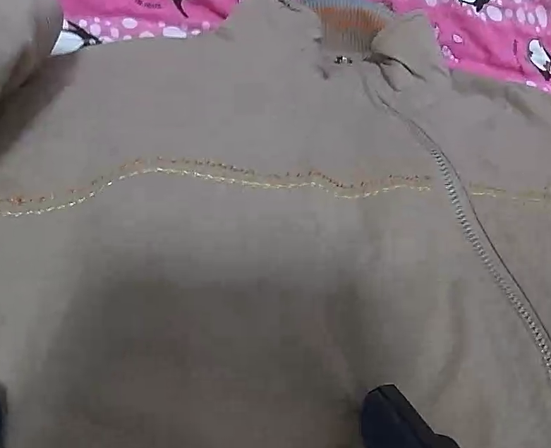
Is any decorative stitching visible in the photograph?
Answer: Yes, it is.
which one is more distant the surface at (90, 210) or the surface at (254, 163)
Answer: The surface at (254, 163).
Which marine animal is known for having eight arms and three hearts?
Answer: The octopus is known for having eight arms and three hearts.
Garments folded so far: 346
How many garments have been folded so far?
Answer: 346 garments.
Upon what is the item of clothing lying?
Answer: A pink patterned cloth.
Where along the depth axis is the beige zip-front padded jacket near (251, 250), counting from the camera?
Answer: 13.2 centimeters.
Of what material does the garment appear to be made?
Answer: The garment appears to be made of soft woven fabric.
